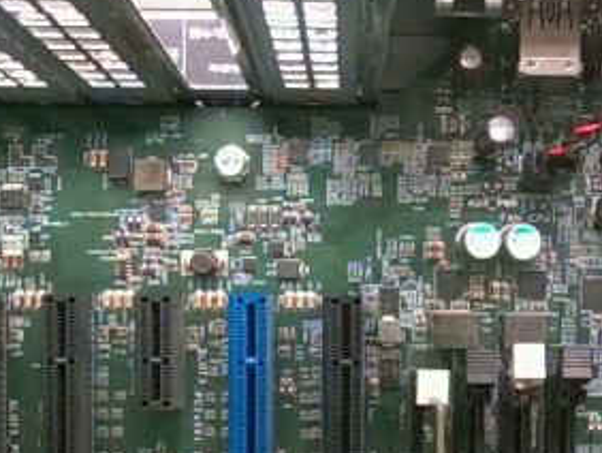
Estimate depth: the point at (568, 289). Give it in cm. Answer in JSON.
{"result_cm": 18.7}

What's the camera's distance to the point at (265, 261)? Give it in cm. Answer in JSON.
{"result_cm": 19.2}

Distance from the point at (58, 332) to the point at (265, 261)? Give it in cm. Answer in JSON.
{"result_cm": 4.8}

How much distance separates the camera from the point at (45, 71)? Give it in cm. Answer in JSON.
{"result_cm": 17.3}

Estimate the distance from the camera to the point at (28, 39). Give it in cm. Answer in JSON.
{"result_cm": 15.4}

